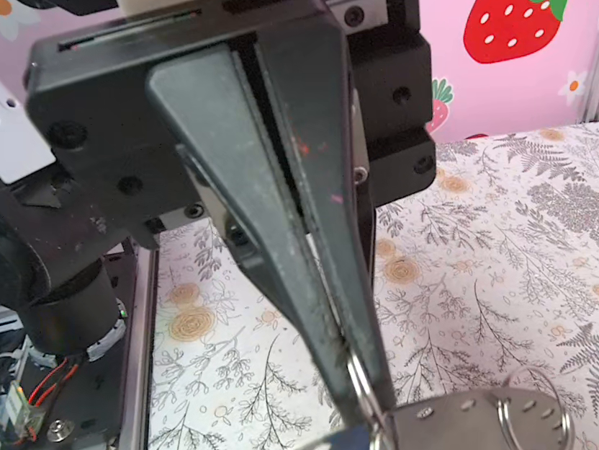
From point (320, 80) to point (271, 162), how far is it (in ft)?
0.072

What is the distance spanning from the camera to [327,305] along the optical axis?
0.093 metres

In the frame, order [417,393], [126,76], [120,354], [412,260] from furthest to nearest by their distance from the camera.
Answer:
[412,260]
[120,354]
[417,393]
[126,76]

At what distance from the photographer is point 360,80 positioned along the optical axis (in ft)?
0.465

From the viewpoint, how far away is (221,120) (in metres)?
0.110

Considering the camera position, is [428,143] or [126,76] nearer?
[126,76]

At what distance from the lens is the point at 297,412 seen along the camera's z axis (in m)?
0.385

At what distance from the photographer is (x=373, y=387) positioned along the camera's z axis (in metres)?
0.088

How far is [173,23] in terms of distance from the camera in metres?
0.129

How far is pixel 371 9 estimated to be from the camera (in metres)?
0.136

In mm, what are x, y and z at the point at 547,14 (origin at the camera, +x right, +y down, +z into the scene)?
(394, -315, 695)

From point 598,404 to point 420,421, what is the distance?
0.345 meters

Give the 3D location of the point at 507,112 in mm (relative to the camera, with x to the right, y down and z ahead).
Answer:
(361, -182, 776)

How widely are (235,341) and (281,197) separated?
364 millimetres

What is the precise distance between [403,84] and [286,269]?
7.6 cm

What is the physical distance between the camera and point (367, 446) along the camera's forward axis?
92 mm

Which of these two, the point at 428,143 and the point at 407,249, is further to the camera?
the point at 407,249

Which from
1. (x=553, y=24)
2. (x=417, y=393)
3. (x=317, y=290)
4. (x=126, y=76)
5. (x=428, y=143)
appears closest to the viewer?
(x=317, y=290)

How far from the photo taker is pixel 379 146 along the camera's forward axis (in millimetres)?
157

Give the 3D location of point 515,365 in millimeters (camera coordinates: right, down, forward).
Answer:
(185, 113, 388)

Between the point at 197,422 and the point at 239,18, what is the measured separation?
32.9cm

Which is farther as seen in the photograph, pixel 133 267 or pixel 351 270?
pixel 133 267

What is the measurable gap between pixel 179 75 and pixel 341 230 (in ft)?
0.165
